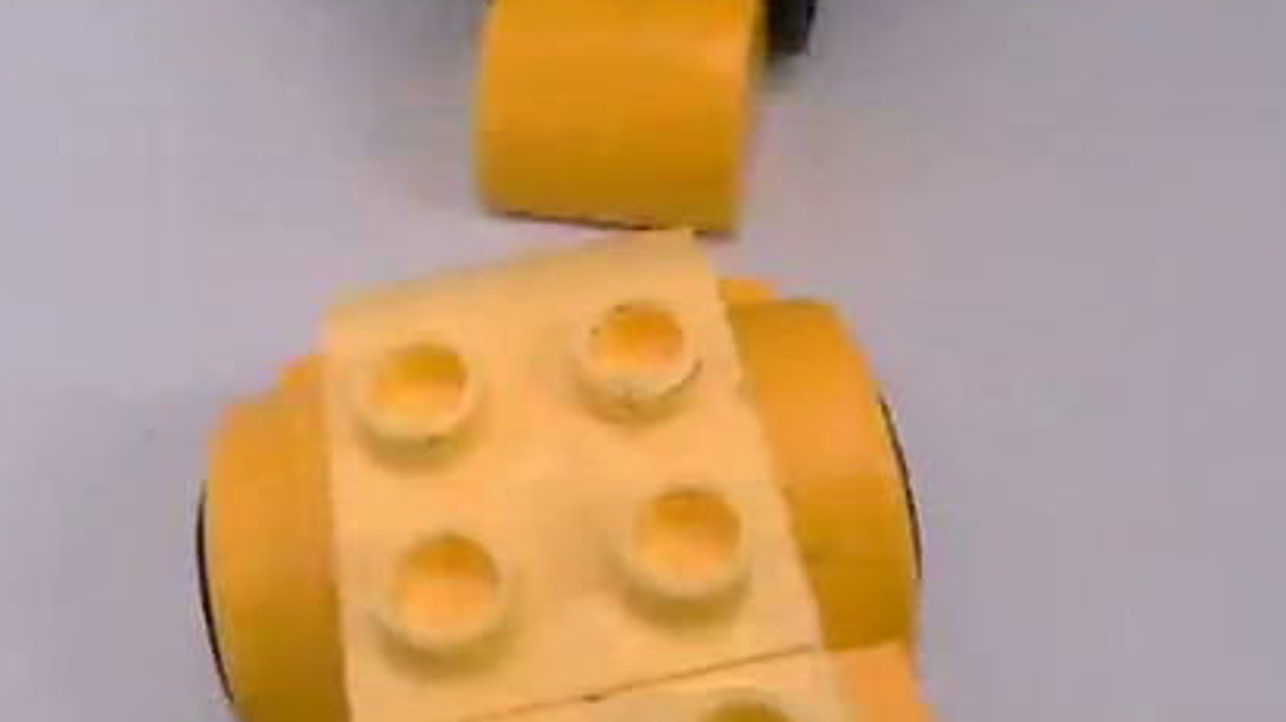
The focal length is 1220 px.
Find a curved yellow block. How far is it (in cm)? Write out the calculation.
Position in the image: (814, 387)
Opposite edges: (788, 303), (890, 640)
Size in the image = √((890 - 788)² + (640 - 303)²) = 352 px
True size ≈ 3.1 cm
Distance = focal length × true size / size in the image = 1220 × 3.1 / 352 = 10.7 cm
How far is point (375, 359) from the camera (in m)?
0.094
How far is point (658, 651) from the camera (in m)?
0.082
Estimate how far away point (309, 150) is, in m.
0.164
